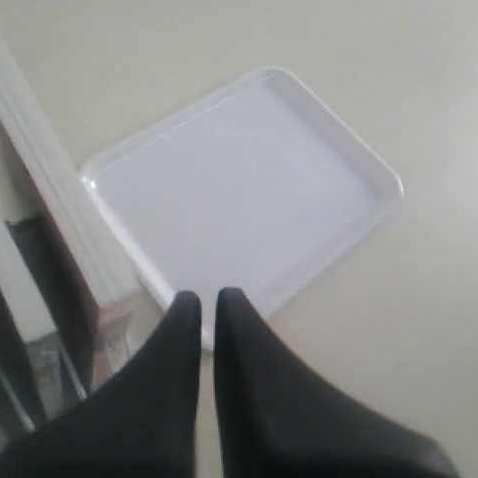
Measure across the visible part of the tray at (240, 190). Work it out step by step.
True size ≈ 20.0 cm
Opposite edges: (192, 106), (306, 283)
Size in the image = √((306 − 192)² + (283 − 106)²) = 211 px
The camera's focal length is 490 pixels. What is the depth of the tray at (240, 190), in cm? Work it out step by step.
Distance = focal length × true size ÷ size in the image = 490 × 20.0 ÷ 211 = 46.4 cm
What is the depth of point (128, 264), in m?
0.173
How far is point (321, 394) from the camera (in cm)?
7.1
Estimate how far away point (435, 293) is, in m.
0.426
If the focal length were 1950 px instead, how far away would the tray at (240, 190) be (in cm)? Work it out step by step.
Distance = focal length × true size ÷ size in the image = 1950 × 20.0 ÷ 211 = 184.8 cm
